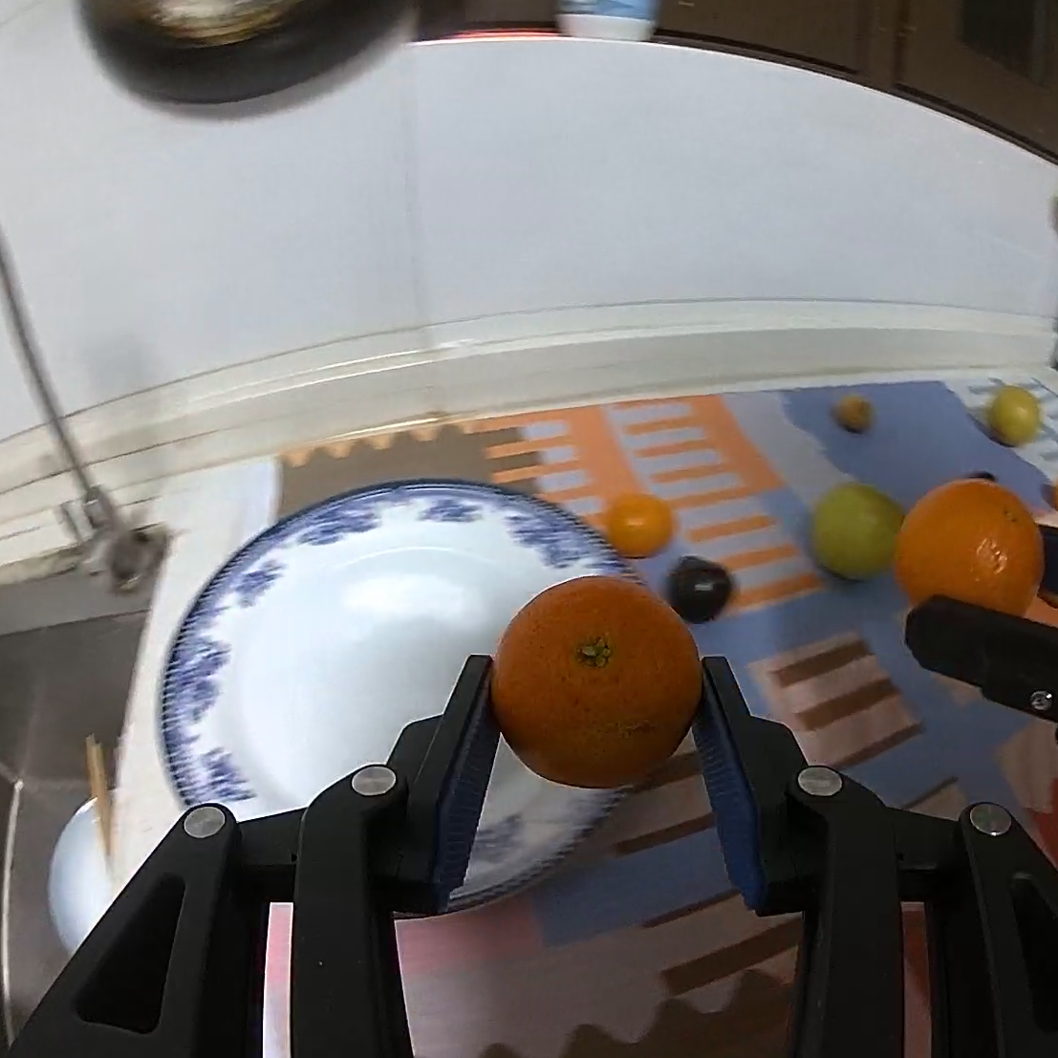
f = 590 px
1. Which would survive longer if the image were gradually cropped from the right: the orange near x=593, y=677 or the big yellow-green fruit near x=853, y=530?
the orange
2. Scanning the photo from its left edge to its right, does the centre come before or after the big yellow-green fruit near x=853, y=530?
before
